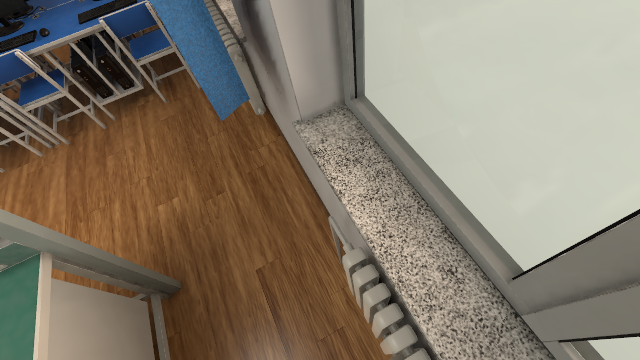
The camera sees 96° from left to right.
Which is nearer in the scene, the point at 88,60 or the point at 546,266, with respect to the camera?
the point at 546,266

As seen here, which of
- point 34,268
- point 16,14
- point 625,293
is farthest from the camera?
point 16,14

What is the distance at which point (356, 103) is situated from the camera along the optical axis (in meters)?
1.117

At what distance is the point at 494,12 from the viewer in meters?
2.875

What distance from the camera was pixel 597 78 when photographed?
89.32 inches

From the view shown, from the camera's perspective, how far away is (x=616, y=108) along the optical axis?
210.2 centimetres

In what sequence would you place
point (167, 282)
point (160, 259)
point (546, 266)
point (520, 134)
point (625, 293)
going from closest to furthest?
point (625, 293) → point (546, 266) → point (167, 282) → point (160, 259) → point (520, 134)

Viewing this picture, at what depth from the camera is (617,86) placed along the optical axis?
2203mm

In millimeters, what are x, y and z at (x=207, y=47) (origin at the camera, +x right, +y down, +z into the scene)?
(-352, -415, 903)

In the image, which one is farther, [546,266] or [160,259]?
[160,259]

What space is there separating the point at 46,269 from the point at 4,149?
8.514 feet

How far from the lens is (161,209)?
206.5 centimetres

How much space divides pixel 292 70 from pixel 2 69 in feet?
7.712

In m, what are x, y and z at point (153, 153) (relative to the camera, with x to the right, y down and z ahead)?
(-1.365, -0.217, 2.366)

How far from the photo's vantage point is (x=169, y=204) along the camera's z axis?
2079mm

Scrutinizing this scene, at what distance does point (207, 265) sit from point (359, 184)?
1270mm

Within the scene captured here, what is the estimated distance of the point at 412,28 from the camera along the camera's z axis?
292.2 centimetres

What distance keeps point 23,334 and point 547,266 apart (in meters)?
1.438

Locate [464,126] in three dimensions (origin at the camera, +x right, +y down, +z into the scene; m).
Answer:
(1.103, -0.409, 2.204)

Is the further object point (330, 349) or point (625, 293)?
point (330, 349)

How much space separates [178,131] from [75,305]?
1.626 m

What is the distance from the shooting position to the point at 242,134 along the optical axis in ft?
7.678

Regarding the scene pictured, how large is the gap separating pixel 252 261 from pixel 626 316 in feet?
5.337
